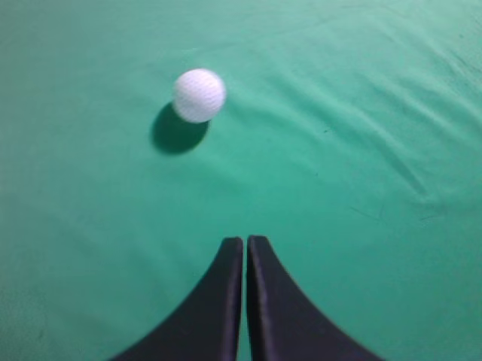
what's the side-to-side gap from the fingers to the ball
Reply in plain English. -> Should be 34 mm left.
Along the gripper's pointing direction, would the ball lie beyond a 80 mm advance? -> Yep
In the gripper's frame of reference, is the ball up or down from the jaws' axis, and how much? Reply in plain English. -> That's 29 mm up, gripper frame.
